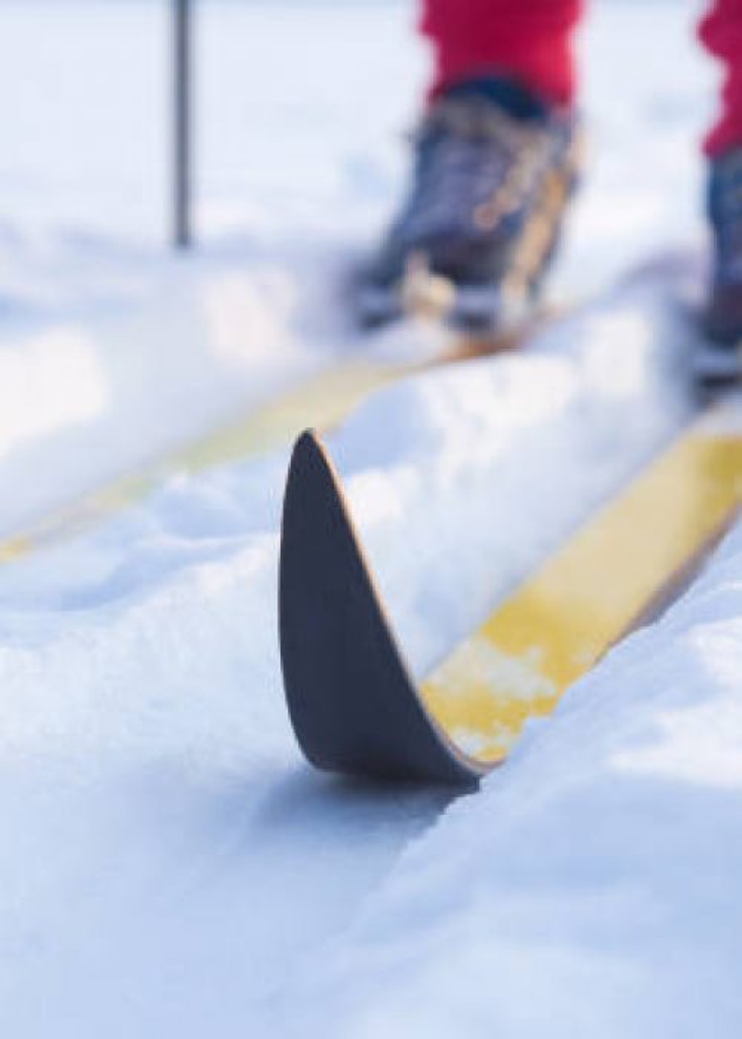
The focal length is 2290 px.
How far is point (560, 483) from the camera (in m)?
1.331
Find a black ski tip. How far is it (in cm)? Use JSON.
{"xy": [347, 646], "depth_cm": 90.2}
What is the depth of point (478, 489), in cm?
126.6
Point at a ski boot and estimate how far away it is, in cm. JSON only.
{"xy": [475, 210], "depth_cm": 170.4}
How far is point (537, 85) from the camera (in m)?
1.765
